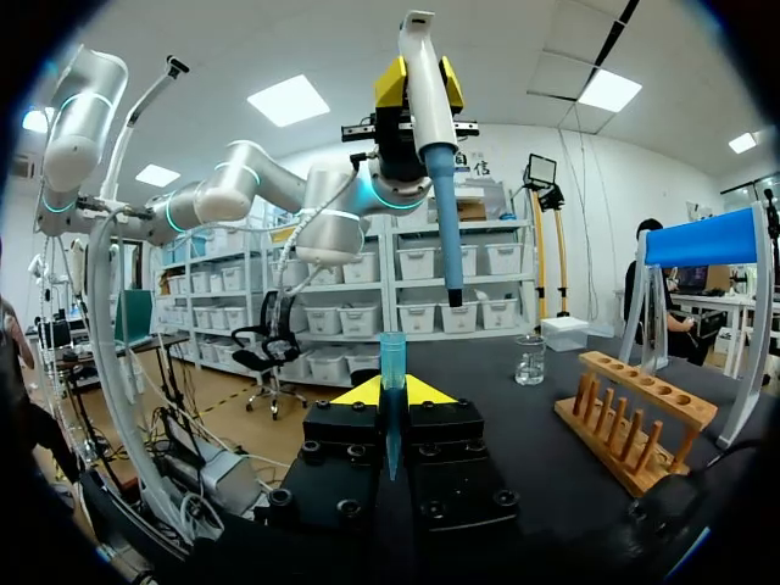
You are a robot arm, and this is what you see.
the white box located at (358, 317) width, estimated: 29.9 cm
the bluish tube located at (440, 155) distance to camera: 12.5 cm
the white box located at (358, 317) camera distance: 195.6 cm
